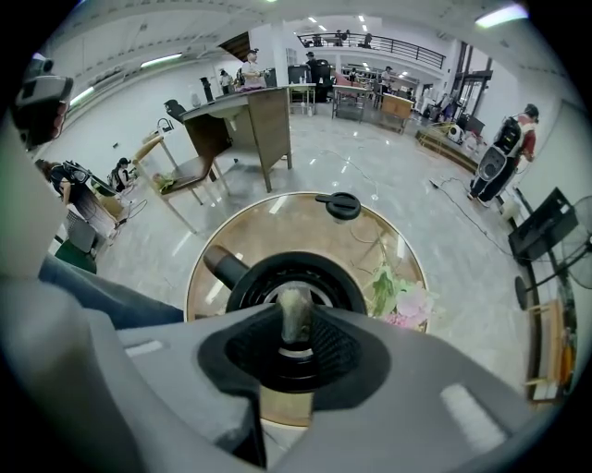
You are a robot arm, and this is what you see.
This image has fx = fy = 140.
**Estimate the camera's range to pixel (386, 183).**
approximately 121 cm

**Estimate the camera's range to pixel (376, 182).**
approximately 122 cm

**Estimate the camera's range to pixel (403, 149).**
approximately 176 cm

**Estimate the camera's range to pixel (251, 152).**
approximately 121 cm

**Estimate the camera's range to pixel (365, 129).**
approximately 222 cm

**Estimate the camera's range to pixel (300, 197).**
approximately 44 cm

